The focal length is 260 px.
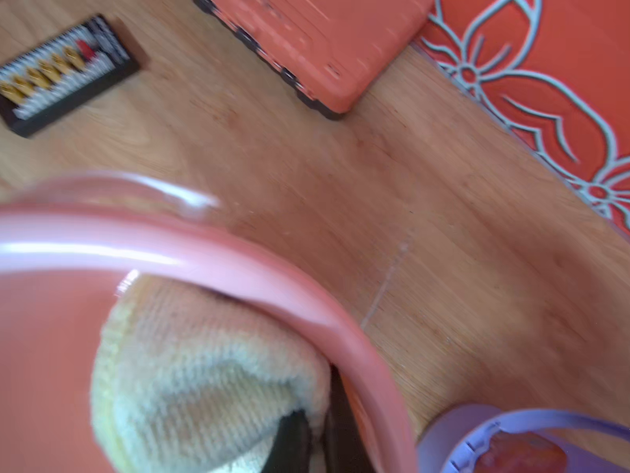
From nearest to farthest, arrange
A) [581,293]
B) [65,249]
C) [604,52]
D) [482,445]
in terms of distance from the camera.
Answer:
[65,249] → [482,445] → [604,52] → [581,293]

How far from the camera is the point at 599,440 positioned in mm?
304

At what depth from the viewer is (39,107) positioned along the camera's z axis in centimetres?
29.0

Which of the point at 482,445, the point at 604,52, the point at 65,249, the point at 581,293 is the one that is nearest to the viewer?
the point at 65,249

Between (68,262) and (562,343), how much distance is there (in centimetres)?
45.4

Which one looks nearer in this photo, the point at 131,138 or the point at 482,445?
the point at 482,445

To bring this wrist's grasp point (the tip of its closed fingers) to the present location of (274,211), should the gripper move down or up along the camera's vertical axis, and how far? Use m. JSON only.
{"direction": "up", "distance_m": 0.076}

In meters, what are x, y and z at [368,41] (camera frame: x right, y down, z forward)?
(0.059, -0.199, 0.287)

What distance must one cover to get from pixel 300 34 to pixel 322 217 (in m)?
0.184

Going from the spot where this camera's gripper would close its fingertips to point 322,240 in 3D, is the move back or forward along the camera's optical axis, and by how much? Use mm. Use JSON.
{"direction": "forward", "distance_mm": 213}

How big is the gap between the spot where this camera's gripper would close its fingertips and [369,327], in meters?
0.217

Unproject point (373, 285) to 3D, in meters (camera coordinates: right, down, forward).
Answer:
(0.068, 0.052, 0.307)

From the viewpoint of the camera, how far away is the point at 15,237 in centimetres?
6.2

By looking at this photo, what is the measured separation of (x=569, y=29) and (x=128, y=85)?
492mm

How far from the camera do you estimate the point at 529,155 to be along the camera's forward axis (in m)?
0.354

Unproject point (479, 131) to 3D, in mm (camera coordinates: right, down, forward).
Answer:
(223, -133, 352)

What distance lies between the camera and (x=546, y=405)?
0.999 feet

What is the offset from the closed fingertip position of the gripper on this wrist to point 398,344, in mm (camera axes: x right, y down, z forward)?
(93, 64, 203)

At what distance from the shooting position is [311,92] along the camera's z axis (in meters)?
0.292

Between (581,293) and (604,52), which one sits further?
(581,293)

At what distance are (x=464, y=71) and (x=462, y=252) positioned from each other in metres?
0.229

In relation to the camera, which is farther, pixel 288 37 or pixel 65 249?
pixel 288 37

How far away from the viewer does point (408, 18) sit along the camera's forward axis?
30.2cm

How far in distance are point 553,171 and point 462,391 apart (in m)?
0.302

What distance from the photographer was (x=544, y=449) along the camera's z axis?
0.651 feet

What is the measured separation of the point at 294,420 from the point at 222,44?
39.2cm

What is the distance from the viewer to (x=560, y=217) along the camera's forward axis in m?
0.344
